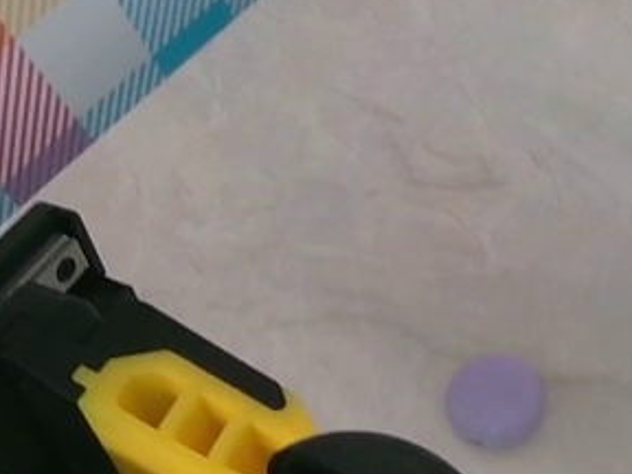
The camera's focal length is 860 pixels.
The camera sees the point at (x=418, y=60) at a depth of 63.8 centimetres.
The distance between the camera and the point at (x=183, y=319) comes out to 55.9 centimetres.
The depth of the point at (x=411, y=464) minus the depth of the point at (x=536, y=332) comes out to -31.8 centimetres.
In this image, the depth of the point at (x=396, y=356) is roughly 48.0 centimetres.
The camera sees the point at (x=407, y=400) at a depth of 45.9 centimetres.
